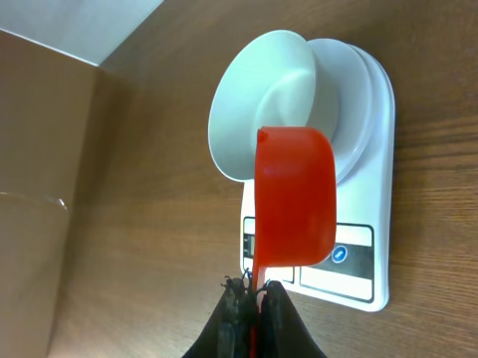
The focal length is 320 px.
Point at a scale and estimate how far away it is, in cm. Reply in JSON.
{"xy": [347, 279], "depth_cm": 24.4}
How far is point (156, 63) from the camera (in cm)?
63.5
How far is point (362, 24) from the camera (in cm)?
29.7
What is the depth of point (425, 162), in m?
0.234
